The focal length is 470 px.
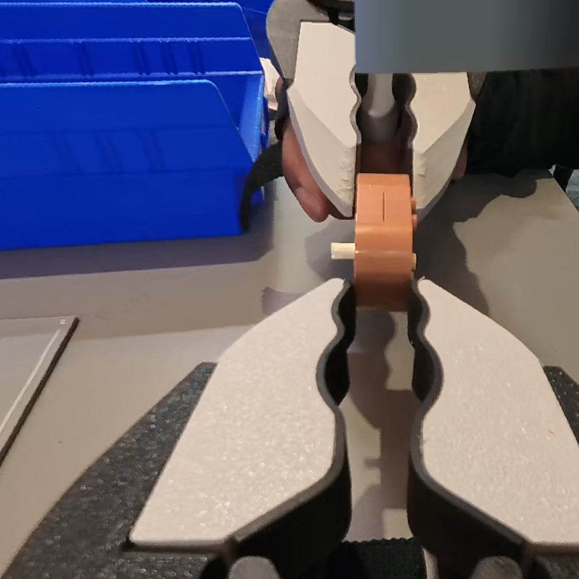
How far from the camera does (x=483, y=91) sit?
0.329m

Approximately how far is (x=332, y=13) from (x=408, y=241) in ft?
0.438

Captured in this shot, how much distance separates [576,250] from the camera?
0.287 meters

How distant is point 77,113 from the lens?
27.7 cm

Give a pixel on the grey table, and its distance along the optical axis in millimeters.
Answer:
(517,249), 295 millimeters

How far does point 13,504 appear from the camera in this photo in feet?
0.657

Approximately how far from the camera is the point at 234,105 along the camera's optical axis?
461 millimetres

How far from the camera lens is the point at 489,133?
0.347m

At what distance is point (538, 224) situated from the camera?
1.039ft

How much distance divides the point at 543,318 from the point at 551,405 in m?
0.193

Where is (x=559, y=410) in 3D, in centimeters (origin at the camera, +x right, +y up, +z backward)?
(4.8, -2.1, -7.4)

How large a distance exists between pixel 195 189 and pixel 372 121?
5.11 inches

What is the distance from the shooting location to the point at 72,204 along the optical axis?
31.9 centimetres

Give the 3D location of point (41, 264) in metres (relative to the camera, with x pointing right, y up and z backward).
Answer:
(-0.148, 0.014, -0.331)

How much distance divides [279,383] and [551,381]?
0.052 meters

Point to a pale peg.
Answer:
(343, 249)
